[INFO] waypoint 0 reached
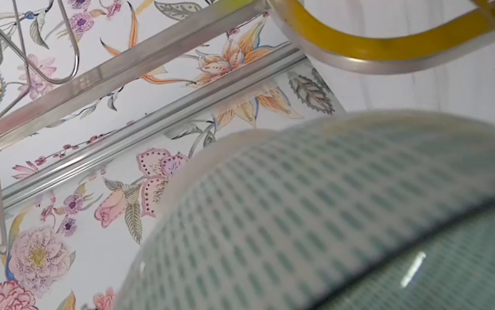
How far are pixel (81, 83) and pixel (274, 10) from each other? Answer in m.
0.109m
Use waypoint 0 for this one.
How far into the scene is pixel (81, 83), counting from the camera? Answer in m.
0.217m
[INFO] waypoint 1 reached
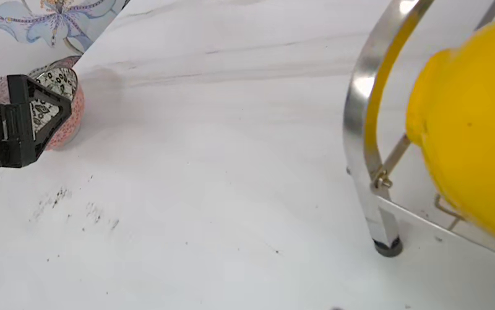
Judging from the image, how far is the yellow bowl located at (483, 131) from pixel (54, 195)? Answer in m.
0.412m
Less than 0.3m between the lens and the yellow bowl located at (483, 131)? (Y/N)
Y
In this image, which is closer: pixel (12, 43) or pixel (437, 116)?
Pixel (437, 116)
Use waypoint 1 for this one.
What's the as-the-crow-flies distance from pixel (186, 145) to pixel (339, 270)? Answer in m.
0.180m
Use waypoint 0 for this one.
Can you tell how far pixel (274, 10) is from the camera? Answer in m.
0.222m
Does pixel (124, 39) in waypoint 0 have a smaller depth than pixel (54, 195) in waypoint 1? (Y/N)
N
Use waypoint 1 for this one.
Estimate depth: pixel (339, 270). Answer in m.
0.339m
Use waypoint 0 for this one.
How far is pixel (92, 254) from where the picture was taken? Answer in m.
0.745m
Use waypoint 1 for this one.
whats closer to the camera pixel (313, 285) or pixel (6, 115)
Pixel (6, 115)
